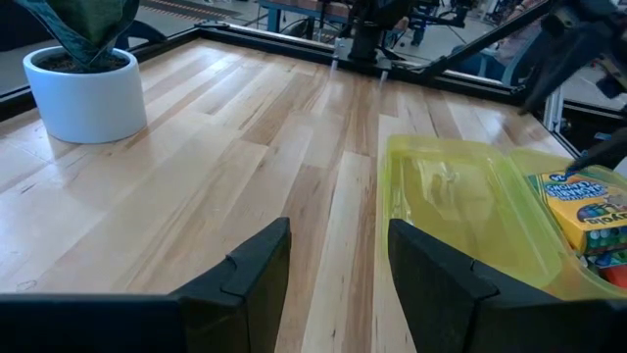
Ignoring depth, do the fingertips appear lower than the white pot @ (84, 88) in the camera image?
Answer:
Yes
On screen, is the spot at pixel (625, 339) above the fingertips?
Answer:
No
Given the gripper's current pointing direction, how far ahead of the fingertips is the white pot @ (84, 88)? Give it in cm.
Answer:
21.0 cm
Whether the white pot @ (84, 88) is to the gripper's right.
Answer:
No
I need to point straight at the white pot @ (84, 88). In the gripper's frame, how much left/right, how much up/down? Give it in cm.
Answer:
22.9 cm left / 3.5 cm up
